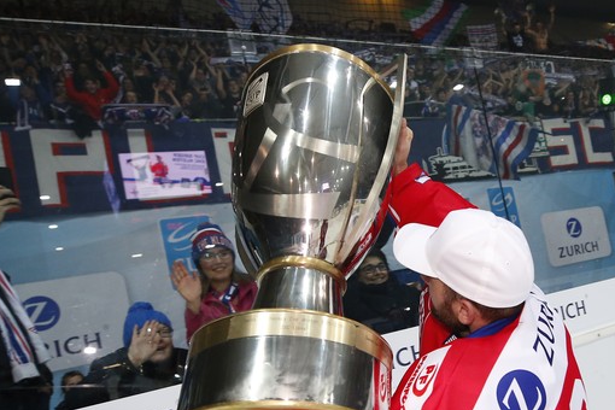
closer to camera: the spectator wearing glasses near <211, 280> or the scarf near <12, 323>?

The scarf.

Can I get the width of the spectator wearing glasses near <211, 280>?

About 0.43 m.

